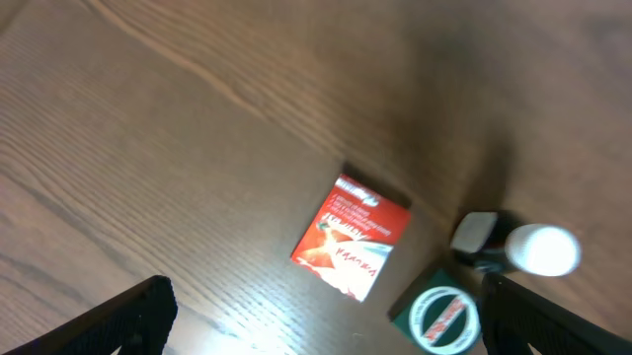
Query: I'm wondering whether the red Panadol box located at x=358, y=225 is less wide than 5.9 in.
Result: yes
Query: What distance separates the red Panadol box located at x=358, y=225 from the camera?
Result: It's 273 mm away.
